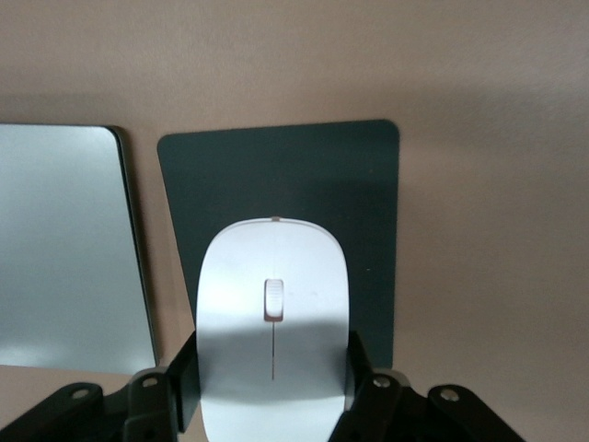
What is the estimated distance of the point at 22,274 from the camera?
28.1cm

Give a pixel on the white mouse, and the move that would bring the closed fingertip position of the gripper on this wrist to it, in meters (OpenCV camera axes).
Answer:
(272, 323), offset (0.002, -0.027, -0.036)

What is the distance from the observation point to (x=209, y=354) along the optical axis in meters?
0.130

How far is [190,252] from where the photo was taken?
0.270m

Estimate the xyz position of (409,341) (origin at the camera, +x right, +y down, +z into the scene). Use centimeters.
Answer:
(9.0, 9.3, 28.6)

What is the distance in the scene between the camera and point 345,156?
235 mm

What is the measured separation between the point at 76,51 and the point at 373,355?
1.003 feet

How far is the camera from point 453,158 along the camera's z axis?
23.1cm

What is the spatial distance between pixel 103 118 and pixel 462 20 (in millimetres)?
233

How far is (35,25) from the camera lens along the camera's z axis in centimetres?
22.1

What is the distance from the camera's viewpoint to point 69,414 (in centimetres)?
9.6

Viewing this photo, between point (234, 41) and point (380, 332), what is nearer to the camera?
point (234, 41)

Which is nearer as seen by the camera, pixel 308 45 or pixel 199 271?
pixel 308 45

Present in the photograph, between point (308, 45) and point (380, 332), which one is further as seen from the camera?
point (380, 332)

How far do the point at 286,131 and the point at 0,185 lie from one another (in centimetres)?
20.9

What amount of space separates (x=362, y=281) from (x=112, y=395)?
0.189 metres

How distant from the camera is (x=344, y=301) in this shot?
5.09 inches

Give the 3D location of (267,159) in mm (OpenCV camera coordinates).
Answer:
(-20, -44, 240)
